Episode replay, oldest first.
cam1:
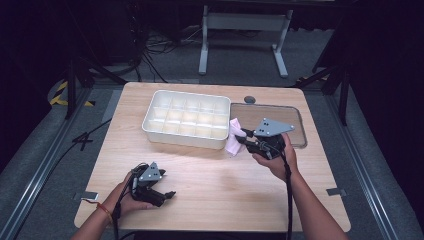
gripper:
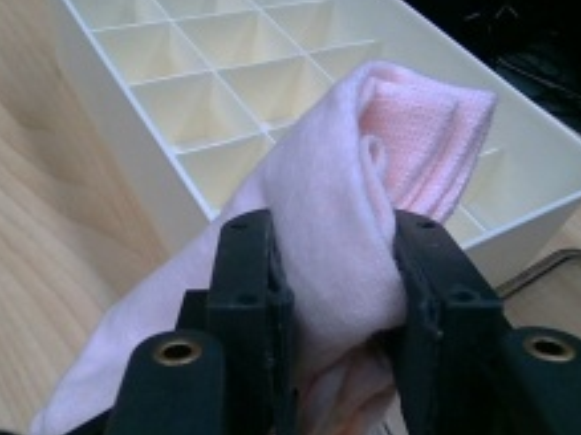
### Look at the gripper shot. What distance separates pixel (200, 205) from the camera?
21.6 centimeters

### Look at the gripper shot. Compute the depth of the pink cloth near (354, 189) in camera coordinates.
9.0 centimeters

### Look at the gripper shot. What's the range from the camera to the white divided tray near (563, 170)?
29.9 centimeters

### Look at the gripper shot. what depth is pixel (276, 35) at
37.4 centimeters

